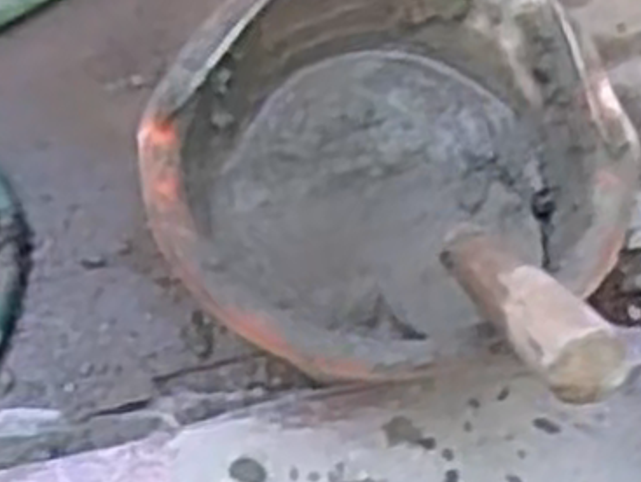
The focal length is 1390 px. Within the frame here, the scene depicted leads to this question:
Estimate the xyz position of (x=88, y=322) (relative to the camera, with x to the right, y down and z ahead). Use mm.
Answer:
(-138, 49, 838)

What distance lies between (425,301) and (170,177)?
5.87 inches

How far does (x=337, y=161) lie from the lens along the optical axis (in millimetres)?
777

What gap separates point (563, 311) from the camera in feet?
1.83

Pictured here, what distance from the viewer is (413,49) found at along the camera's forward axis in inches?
31.65

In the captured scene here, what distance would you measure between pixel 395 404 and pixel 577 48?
0.689ft

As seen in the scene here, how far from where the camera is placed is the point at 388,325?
0.74m

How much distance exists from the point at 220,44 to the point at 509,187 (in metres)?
0.17

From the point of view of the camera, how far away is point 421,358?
0.65m

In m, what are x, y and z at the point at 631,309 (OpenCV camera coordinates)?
(0.187, 0.041, 0.827)

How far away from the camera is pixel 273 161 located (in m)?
0.77

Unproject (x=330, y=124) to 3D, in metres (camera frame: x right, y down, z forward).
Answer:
(0.006, -0.065, 0.785)

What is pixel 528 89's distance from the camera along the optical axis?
77.0 cm

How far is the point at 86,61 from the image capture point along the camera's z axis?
0.94 m

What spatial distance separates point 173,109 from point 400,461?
21.2 cm

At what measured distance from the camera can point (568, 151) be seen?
0.74m
